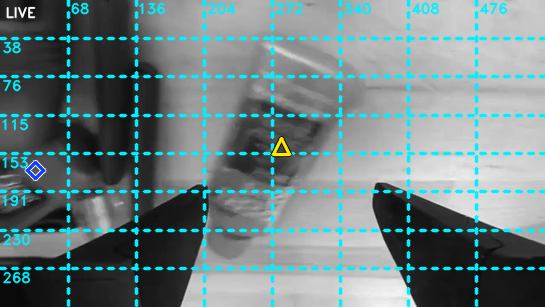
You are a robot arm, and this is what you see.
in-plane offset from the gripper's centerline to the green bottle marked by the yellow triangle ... 1 cm left / 2 cm up
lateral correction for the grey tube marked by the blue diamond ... left
